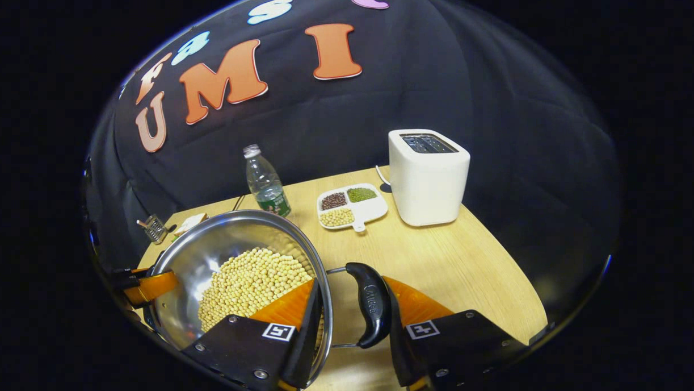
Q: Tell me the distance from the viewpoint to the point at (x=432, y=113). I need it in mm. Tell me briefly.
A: Estimated at 603mm.
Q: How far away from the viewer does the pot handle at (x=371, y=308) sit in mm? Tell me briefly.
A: About 89mm.
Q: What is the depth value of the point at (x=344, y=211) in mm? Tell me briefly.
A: Approximately 398mm.
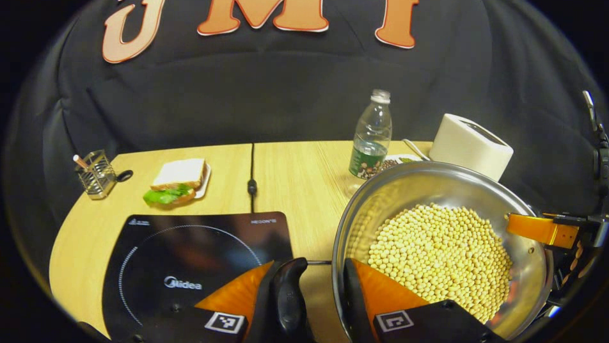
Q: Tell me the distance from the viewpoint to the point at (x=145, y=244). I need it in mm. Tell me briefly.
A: Estimated at 206mm.
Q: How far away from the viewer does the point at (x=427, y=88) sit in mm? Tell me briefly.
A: About 615mm.
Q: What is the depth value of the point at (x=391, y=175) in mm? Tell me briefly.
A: Approximately 186mm.
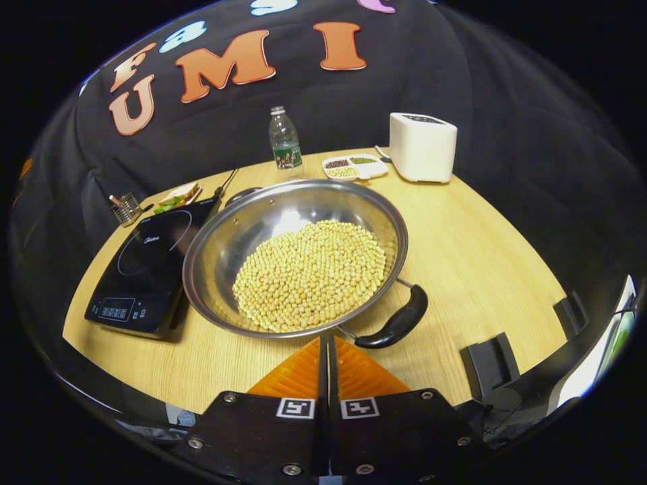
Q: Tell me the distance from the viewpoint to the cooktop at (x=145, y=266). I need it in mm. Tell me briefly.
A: Estimated at 270mm.
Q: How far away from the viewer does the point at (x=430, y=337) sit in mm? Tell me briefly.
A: About 181mm.
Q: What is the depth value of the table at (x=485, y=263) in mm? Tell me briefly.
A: Approximately 242mm.
